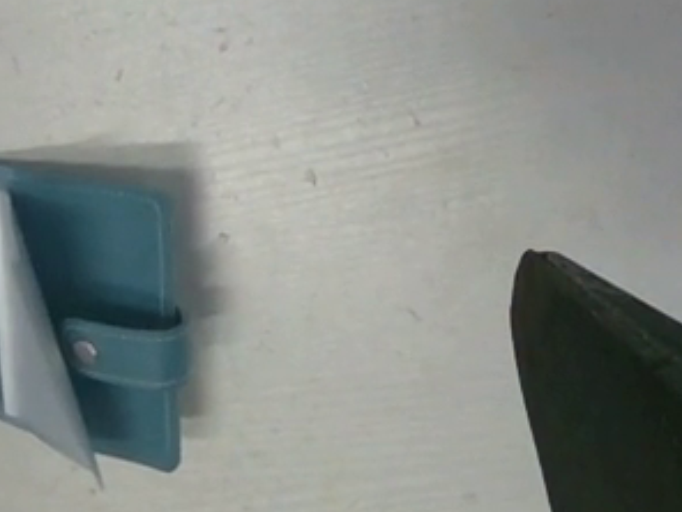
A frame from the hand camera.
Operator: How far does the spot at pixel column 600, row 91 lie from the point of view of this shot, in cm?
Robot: 30.8
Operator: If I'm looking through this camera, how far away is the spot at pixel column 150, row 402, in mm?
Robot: 340
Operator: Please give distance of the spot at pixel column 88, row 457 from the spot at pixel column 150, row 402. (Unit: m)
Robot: 0.027
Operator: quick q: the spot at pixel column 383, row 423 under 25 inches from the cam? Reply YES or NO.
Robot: YES
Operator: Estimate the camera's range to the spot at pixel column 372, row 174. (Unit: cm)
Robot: 32.6
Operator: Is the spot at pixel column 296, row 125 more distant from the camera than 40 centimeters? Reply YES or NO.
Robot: NO
